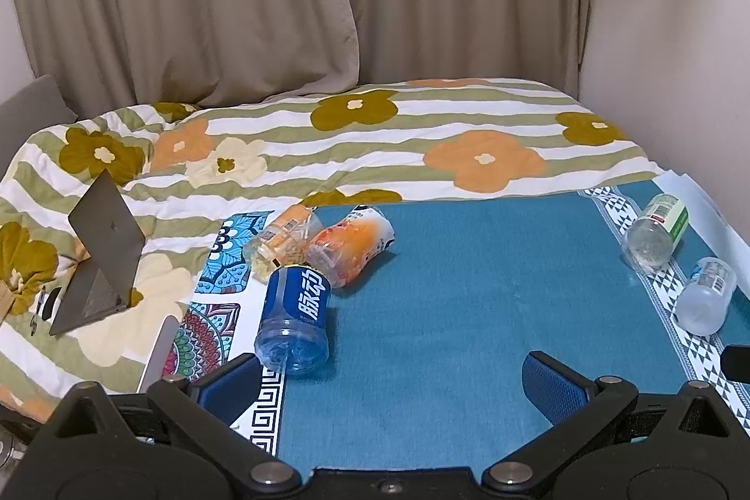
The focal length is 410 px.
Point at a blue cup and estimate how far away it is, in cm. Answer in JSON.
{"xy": [294, 316], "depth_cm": 32.2}
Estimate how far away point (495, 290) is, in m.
0.408
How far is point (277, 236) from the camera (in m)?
0.405
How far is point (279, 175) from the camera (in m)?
0.962
